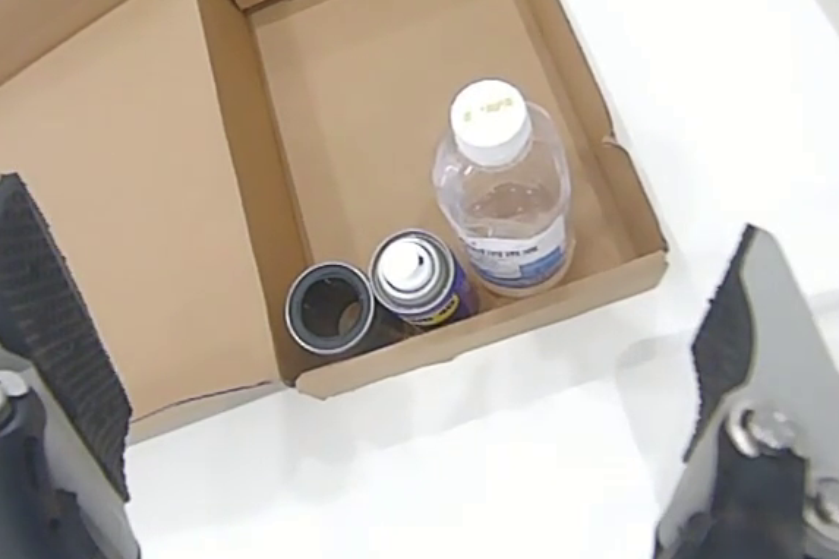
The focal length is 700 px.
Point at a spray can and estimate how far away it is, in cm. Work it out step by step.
Position in the image: (420, 281)
Endpoints: (385, 305), (454, 259)
Apparent size = sqrt((454 - 385)^2 + (305 - 259)^2) = 83 px
Physical size: about 4.1 cm
Depth = focal length * physical size / apparent size = 700 * 4.1 / 83 = 34.6 cm
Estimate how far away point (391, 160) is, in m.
0.48
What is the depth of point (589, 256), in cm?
42.6
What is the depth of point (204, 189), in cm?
43.3
